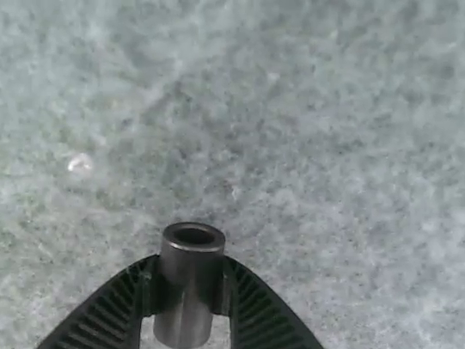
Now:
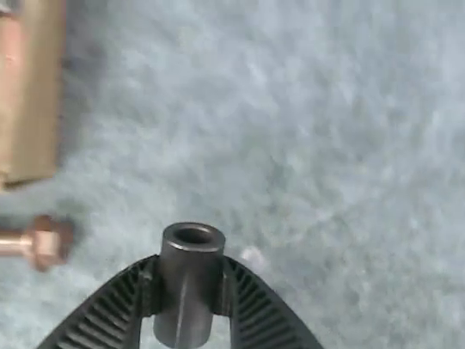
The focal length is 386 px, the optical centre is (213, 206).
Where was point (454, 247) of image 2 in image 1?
[336, 97]
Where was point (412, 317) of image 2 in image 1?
[302, 196]
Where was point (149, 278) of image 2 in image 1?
on the gripper
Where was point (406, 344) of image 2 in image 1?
[302, 227]
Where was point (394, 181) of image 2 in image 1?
[238, 28]
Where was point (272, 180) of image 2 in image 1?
[86, 65]
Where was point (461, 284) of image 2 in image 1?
[356, 142]
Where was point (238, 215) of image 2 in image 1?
[60, 119]
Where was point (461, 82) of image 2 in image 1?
out of view
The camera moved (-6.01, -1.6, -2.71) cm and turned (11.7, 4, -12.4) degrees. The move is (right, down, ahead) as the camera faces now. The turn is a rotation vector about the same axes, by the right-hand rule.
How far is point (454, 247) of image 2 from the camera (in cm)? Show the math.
Same point in image 1: (336, 97)
Lens distortion: small
Without the rotation = (336, 97) rotated by (-11.7, -4, 12.4) degrees = (315, 204)
Parallax in x = 315 - 454 = -139 px
Pixels from centre = 315 - 213 = 102 px
Depth = (focal length * move right - pixels from centre * move ahead) / parallax = (386 * (-6.01) - 102 * (-2.71)) / (-139) = (-2319.86 - (-276.42)) / (-139) = -2043.44 / (-139) = 14.7 cm
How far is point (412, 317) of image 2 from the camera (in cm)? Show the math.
Same point in image 1: (302, 196)
Lens distortion: small
Without the rotation = (302, 196) rotated by (-11.7, -4, 12.4) degrees = (267, 291)
Parallax in x = 267 - 412 = -145 px
Pixels from centre = 267 - 213 = 54 px
Depth = (focal length * move right - pixels from centre * move ahead) / parallax = (386 * (-6.01) - 54 * (-2.71)) / (-145) = (-2319.86 - (-146.34)) / (-145) = -2173.52 / (-145) = 15.0 cm
